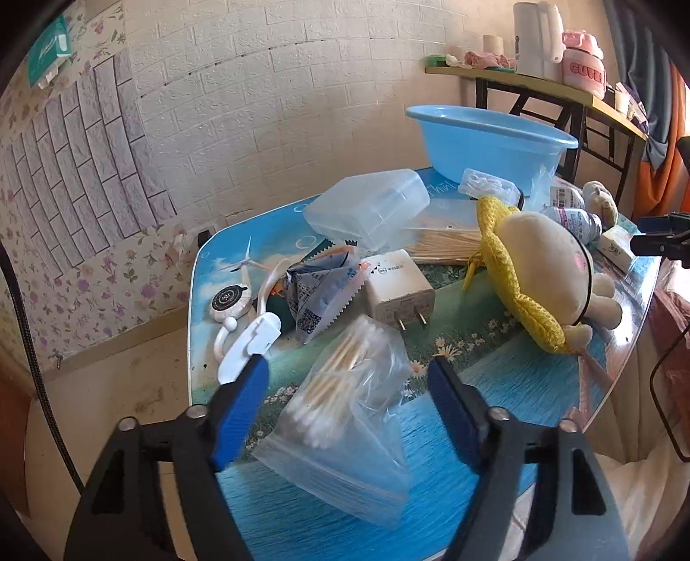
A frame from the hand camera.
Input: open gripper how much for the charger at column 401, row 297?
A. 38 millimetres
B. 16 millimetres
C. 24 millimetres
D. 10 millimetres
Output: A. 38 millimetres
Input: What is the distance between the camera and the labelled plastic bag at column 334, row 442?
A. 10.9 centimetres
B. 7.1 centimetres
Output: A. 10.9 centimetres
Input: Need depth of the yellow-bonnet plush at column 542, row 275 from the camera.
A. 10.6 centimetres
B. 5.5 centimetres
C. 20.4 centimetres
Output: A. 10.6 centimetres
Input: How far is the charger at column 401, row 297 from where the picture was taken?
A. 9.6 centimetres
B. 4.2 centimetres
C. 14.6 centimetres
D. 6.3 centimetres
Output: C. 14.6 centimetres
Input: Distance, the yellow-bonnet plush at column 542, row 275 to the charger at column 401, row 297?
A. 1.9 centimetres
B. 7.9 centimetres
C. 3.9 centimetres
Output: B. 7.9 centimetres
